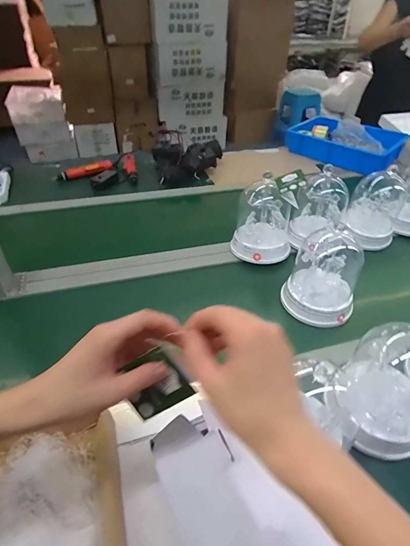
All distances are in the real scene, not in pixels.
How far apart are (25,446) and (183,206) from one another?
0.885m

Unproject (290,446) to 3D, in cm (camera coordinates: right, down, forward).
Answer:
(5.8, 11.8, 22.9)

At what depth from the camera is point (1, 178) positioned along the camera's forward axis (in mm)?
1090

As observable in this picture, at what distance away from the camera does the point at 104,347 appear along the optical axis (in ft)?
0.989

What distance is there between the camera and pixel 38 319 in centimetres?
77.2

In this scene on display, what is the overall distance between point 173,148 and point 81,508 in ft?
3.473

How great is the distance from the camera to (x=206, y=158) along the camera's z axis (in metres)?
1.198

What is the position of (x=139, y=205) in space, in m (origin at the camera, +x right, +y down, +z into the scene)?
(-0.226, -0.232, 1.151)

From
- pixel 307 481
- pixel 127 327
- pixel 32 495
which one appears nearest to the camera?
pixel 307 481

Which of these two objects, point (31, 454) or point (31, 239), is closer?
point (31, 454)

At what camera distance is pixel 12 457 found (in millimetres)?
466

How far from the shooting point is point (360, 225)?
912mm

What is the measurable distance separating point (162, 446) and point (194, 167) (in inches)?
38.64

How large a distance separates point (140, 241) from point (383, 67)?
1.556m

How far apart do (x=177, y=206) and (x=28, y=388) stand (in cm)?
96.9

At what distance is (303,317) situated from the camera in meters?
0.715

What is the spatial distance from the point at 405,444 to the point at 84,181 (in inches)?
45.74

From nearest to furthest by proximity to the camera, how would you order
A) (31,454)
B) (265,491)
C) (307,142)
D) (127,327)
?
(127,327), (265,491), (31,454), (307,142)

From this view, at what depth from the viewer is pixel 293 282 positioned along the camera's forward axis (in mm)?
736

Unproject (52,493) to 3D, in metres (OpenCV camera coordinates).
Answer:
(-0.198, 0.285, 0.435)

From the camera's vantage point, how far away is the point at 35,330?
2.556ft

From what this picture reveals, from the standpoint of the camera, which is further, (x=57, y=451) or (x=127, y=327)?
(x=57, y=451)

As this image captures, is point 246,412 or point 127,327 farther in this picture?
point 127,327
